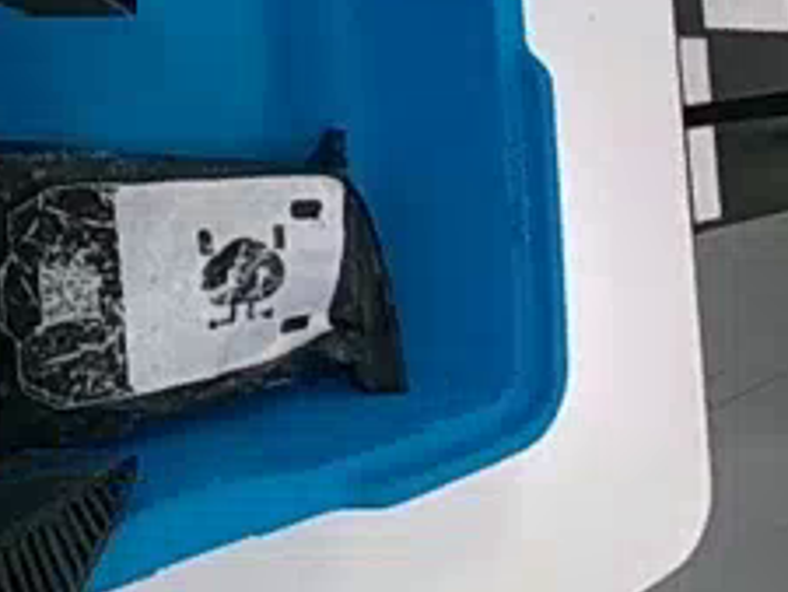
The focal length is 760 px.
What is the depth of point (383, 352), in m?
0.24
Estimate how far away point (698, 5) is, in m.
1.67
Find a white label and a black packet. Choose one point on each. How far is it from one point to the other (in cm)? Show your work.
White label: pixel (229, 243), depth ≈ 20.7 cm
Black packet: pixel (159, 285), depth ≈ 19.7 cm
Difference in the image plane ≈ 1.9 cm
Depth difference = 20.7 - 19.7 = 1.0 cm
Total distance = sqrt(difference in the image plane^2 + depth difference^2) = sqrt(1.9^2 + 1.0^2) = 2.1 cm
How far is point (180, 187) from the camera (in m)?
0.20
